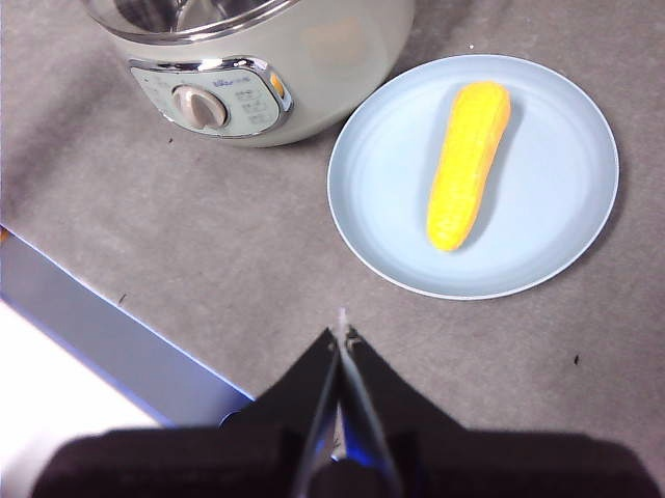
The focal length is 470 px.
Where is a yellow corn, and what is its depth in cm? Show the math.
Pixel: (481, 106)
Edge pixels: (436, 246), (491, 80)
Apparent span = √((491 − 436)² + (246 − 80)²) = 175 px
Real span ≈ 13.0 cm
Distance from the camera = focal length × real span ÷ apparent span = 470 × 13.0 ÷ 175 = 34.9 cm
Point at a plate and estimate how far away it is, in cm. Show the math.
Pixel: (553, 181)
Edge pixels: (328, 176), (617, 176)
Apparent span = 617 − 328 = 289 px
Real span ≈ 19.8 cm
Distance from the camera = focal length × real span ÷ apparent span = 470 × 19.8 ÷ 289 = 32.2 cm
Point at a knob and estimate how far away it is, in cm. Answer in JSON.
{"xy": [202, 109], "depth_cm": 34.1}
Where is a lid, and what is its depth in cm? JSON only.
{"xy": [143, 21], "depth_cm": 37.0}
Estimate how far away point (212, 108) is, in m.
0.338
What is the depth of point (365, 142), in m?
0.381
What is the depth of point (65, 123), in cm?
49.6
